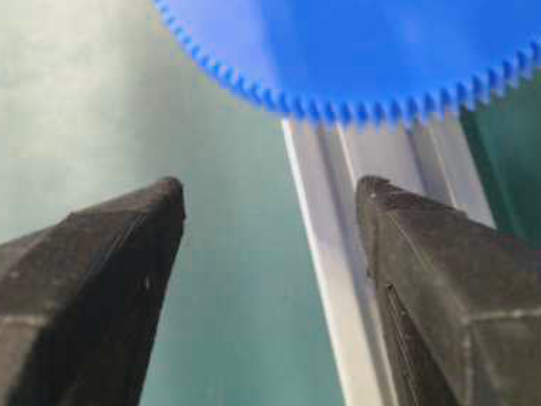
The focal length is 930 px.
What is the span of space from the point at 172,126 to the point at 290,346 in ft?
0.338

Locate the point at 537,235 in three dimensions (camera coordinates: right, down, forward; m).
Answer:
(0.090, 0.011, 0.316)

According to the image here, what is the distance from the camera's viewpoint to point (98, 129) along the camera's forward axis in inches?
14.53

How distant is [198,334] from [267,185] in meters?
0.061

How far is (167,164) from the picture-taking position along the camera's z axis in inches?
14.00

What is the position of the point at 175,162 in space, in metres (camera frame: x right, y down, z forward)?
(-0.036, -0.015, 0.355)

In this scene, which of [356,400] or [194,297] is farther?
[194,297]

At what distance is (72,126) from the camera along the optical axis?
0.372m

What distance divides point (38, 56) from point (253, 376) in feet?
0.565

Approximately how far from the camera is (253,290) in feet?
1.064

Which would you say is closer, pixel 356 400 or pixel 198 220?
pixel 356 400

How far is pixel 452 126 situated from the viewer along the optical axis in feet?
1.076

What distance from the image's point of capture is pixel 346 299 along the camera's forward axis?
1.002 ft

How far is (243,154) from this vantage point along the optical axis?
35.2 centimetres

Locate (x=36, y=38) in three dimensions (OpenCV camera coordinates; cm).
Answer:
(-10.0, -7.1, 39.8)

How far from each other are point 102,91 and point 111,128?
0.064 ft

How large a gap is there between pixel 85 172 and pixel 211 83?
60 millimetres

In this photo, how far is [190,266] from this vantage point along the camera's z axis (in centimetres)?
33.3

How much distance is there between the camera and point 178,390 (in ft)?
1.023
